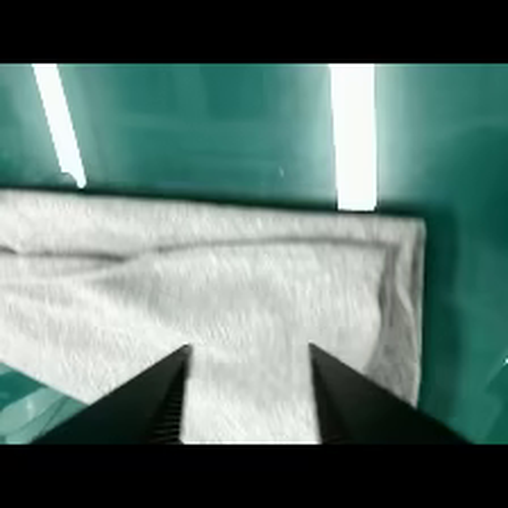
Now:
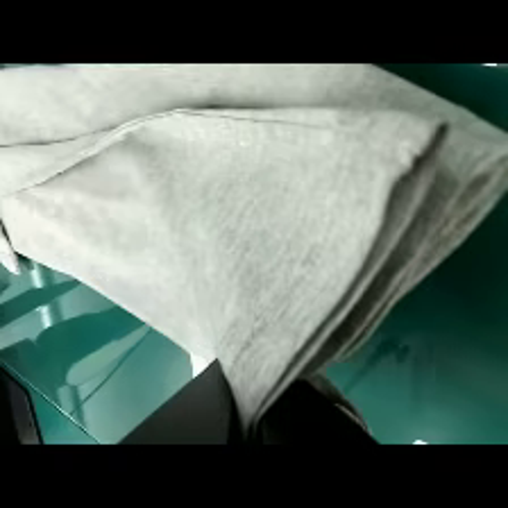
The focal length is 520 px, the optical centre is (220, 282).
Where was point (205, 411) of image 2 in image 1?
on the gripper
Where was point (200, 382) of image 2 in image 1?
on the gripper
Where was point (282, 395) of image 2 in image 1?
on the gripper
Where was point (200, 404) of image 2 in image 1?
on the gripper
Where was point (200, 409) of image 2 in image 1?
on the gripper
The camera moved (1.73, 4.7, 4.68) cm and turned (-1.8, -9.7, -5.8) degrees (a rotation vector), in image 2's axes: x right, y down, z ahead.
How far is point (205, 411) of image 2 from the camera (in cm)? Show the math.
In image 1: it moves with the camera, so can't triangulate
Depth ≈ 11.8 cm
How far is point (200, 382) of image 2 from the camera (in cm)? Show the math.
In image 1: it moves with the camera, so can't triangulate
Depth ≈ 13.5 cm
